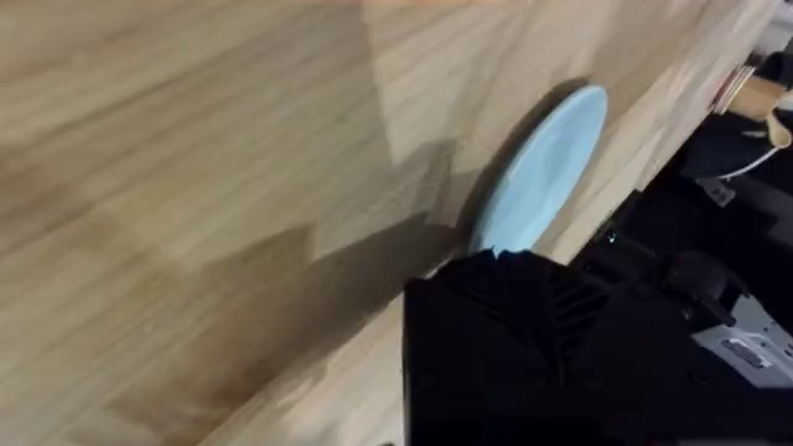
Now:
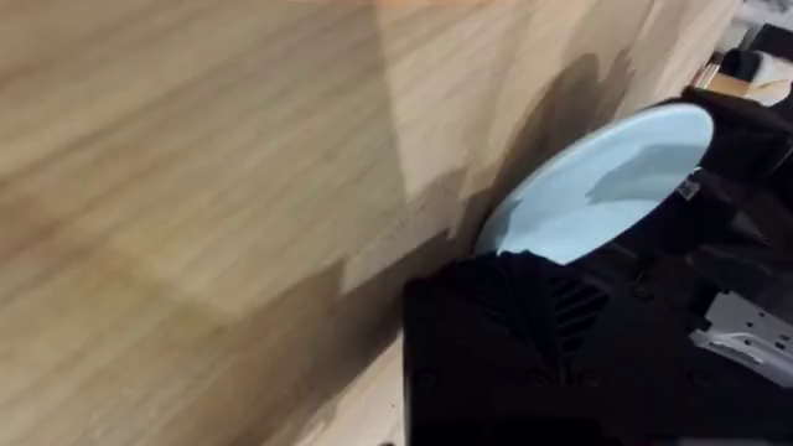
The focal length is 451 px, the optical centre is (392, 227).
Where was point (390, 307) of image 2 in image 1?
[381, 278]
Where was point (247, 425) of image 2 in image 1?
[242, 366]
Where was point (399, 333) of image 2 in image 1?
[391, 305]
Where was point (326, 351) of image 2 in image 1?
[317, 310]
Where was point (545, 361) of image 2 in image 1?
on the gripper
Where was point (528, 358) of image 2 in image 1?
on the gripper
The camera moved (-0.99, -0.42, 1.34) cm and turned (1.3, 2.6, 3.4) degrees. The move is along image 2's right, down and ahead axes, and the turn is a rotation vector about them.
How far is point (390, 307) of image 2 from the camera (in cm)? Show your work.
Match in image 1: (381, 278)
Lens distortion: small
With the camera's turn undone = (381, 278) rotated by (-1.3, -2.6, -3.4) degrees = (364, 290)
Shift in x = 364 − 390 = -26 px
Pixels from centre = 364 − 392 = -28 px
Depth = (focal length × move right − pixels from centre × move ahead) / shift = (451 × (-0.99) − (-28) × 1.34) / (-26) = (-446.49 − (-37.52)) / (-26) = -408.97 / (-26) = 15.7 cm
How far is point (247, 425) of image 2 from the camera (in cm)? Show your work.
Match in image 1: (242, 366)
Lens distortion: small
With the camera's turn undone = (242, 366) rotated by (-1.3, -2.6, -3.4) degrees = (227, 389)
Shift in y = 389 − 425 = -36 px
Pixels from centre = 389 − 227 = 162 px
Depth = (focal length × move down − pixels from centre × move ahead) / shift = (451 × (-0.42) − 162 × 1.34) / (-36) = (-189.42 − 217.08) / (-36) = -406.5 / (-36) = 11.3 cm
